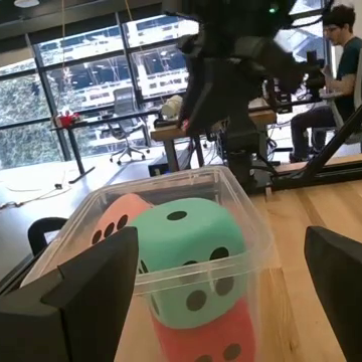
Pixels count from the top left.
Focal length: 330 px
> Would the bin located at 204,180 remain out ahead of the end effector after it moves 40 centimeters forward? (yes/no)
no
